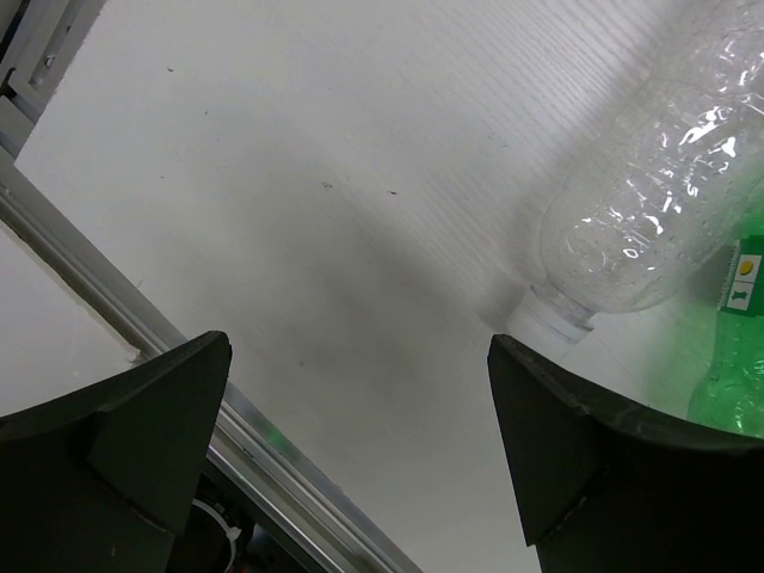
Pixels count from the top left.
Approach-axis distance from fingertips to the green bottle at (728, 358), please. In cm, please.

2.0 centimetres

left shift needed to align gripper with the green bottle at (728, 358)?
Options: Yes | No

No

